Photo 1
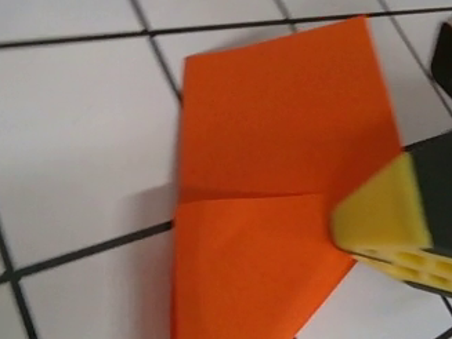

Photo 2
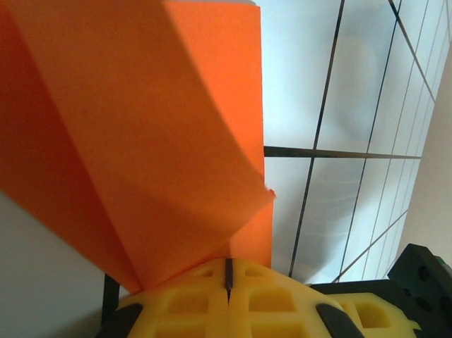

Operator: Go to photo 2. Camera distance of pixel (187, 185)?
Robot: About 7.2 centimetres
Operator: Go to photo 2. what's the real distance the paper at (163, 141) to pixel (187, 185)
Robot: About 1.4 centimetres
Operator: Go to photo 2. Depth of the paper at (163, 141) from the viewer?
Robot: About 6.4 centimetres
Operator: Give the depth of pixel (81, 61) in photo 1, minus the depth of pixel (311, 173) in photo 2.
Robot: 11.6 centimetres
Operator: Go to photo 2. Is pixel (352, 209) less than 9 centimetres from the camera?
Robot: No
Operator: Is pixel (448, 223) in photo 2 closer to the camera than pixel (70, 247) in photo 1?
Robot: No
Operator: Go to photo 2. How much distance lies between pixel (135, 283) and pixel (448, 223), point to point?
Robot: About 66.7 centimetres
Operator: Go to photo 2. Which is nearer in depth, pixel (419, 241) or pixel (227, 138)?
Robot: Pixel (227, 138)
